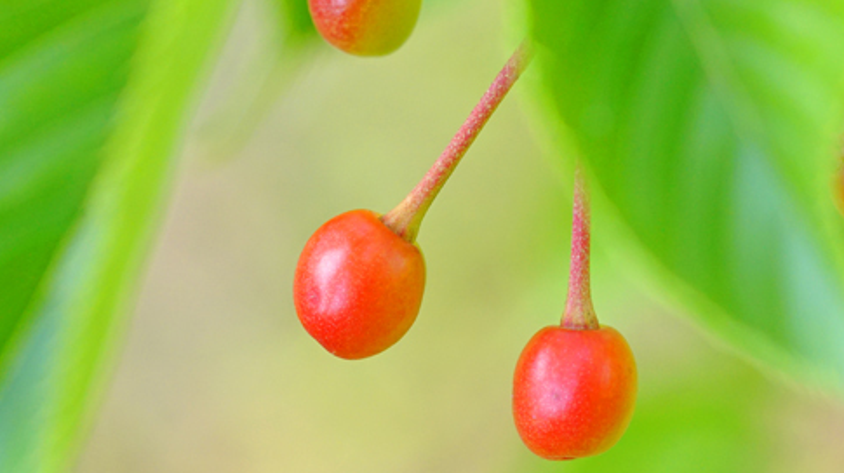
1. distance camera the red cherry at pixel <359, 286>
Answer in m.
about 0.113 m
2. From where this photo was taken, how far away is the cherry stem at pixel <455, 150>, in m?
about 0.113 m
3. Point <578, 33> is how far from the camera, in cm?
about 12.6 cm
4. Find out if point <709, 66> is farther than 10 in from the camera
no
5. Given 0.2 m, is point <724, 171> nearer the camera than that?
yes
